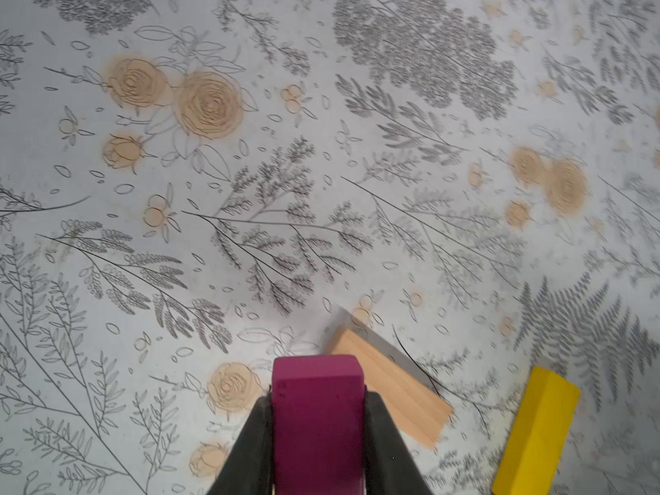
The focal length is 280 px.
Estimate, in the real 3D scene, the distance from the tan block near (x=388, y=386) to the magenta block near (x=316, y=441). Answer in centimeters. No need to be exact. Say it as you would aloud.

Ten centimetres.

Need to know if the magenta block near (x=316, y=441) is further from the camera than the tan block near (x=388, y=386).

No.

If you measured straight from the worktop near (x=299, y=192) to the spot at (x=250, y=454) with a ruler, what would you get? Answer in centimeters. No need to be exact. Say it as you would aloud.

Fourteen centimetres.

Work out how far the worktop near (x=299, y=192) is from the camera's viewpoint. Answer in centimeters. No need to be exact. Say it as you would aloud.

Eighteen centimetres.

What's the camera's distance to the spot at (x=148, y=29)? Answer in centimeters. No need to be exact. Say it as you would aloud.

Sixteen centimetres.

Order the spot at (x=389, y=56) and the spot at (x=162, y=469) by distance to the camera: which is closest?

The spot at (x=162, y=469).

